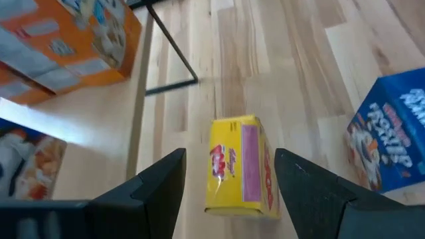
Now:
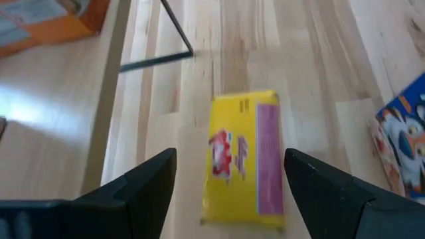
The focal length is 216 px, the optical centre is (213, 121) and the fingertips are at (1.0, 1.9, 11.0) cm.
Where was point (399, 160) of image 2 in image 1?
[364, 165]
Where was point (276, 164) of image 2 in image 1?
[256, 167]
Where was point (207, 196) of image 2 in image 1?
[209, 191]
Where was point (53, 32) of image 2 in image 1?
[98, 79]
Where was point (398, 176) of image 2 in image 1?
[365, 177]
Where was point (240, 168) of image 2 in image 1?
[231, 171]
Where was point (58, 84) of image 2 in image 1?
[102, 116]
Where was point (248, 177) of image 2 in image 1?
[236, 176]
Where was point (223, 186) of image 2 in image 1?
[219, 183]
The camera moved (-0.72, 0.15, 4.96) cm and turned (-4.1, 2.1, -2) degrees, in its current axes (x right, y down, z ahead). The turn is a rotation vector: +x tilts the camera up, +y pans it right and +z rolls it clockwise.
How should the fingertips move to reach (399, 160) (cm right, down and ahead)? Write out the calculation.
In image 1: (364, 165)
Lens distortion: small
With the camera's turn undone = (364, 165) rotated by (4.1, -2.1, 2) degrees = (349, 153)
Disparity in x = 349 - 399 = -50 px
Pixels from centre = 349 - 213 = 136 px
Depth = (focal length · move right - pixels from centre · move ahead) / disparity = (216 · (-0.72) - 136 · 4.96) / (-50) = (-155.52 - 674.56) / (-50) = -830.08 / (-50) = 16.6 cm
Right of the camera ≈ 14.5 cm
Down from the camera ≈ 3.1 cm
From the fingertips = (right, down, depth) - fingertips = (14.5, 3.1, 16.6) - (1.0, 1.9, 11.0) = (13.5, 1.2, 5.6) cm
Between the fingers? no
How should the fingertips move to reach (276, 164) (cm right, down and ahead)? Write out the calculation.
In image 1: (256, 167)
Lens distortion: small
With the camera's turn undone = (256, 167) rotated by (4.1, -2.1, 2) degrees = (246, 152)
Disparity in x = 246 - 276 = -30 px
Pixels from centre = 246 - 213 = 33 px
Depth = (focal length · move right - pixels from centre · move ahead) / disparity = (216 · (-0.72) - 33 · 4.96) / (-30) = (-155.52 - 163.68) / (-30) = -319.2 / (-30) = 10.6 cm
Right of the camera = (x - centre x) · depth / focal length = (276 - 213) · 10.6 / 216 = 3.1 cm
Down from the camera = (y - centre y) · depth / focal length = (164 - 121) · 10.6 / 216 = 2.1 cm
From the fingertips = (right, down, depth) - fingertips = (3.1, 2.1, 10.6) - (1.0, 1.9, 11.0) = (2.1, 0.2, -0.4) cm
Between the fingers? maybe
